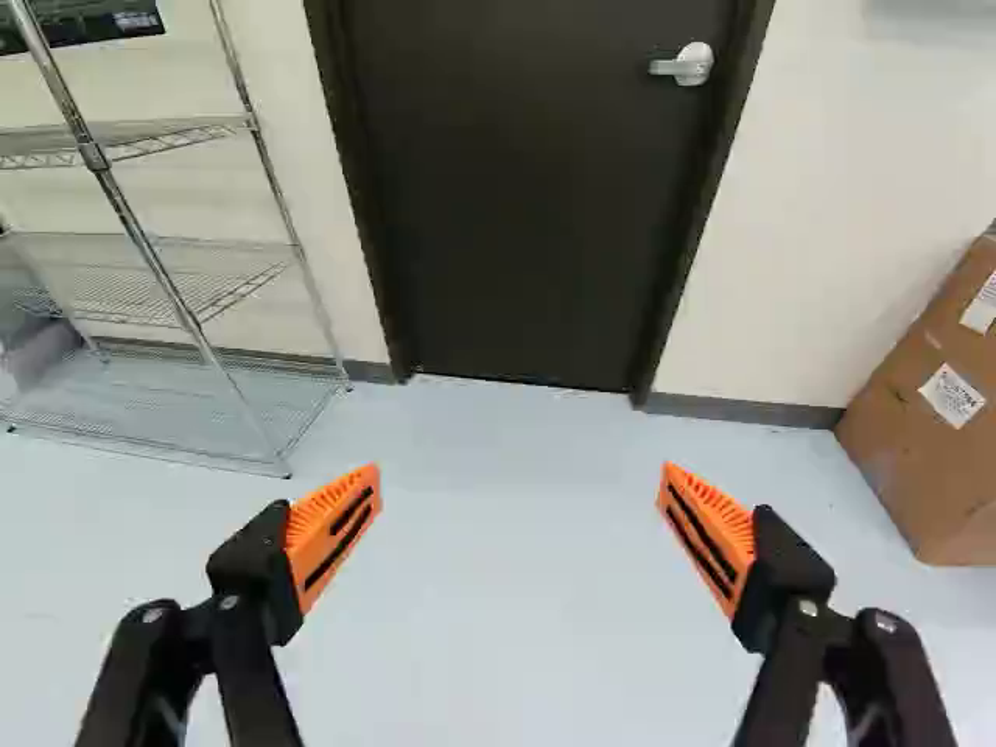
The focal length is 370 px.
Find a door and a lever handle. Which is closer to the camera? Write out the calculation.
Door: pixel (531, 201), depth ≈ 103.5 cm
Lever handle: pixel (683, 64), depth ≈ 77.3 cm
Depths: 77.3 < 103.5
Answer: lever handle
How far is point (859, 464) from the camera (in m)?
1.176
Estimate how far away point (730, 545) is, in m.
0.124
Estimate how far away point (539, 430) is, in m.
1.328
